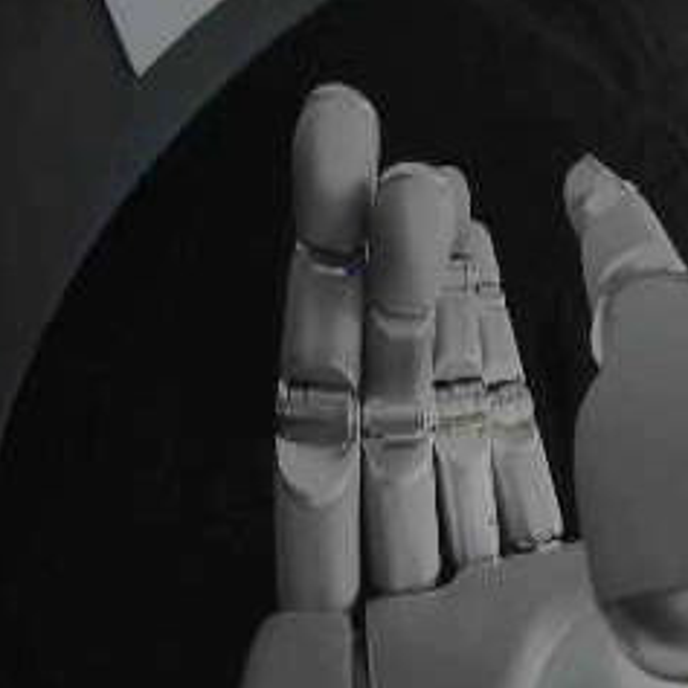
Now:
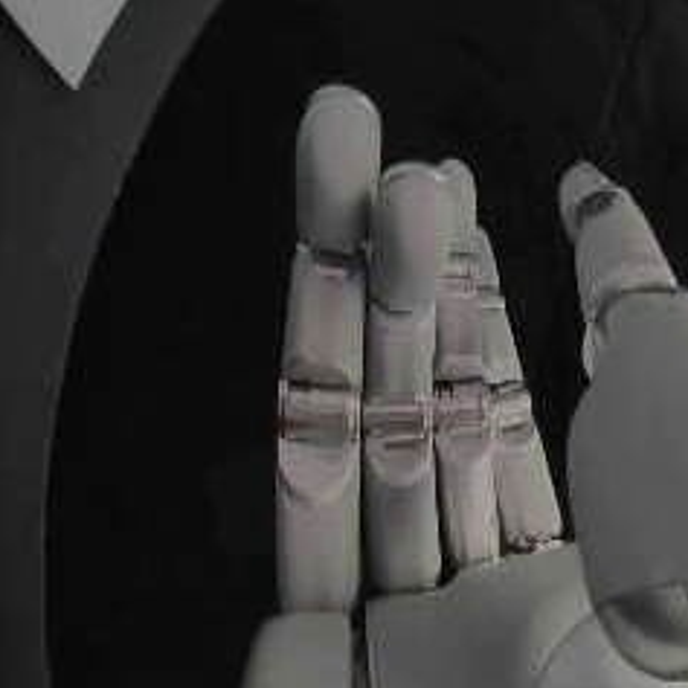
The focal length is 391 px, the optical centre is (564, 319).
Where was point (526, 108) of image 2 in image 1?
[511, 206]
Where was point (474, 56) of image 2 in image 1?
[475, 142]
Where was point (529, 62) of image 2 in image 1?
[523, 164]
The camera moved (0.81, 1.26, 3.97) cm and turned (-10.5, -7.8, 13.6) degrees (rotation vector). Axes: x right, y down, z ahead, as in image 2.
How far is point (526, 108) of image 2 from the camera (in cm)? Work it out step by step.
Match in image 1: (511, 206)
Lens distortion: too large to triangulate
Depth: about 59.6 cm
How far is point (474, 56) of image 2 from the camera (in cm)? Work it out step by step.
Match in image 1: (475, 142)
Lens distortion: too large to triangulate
Depth: about 56.9 cm
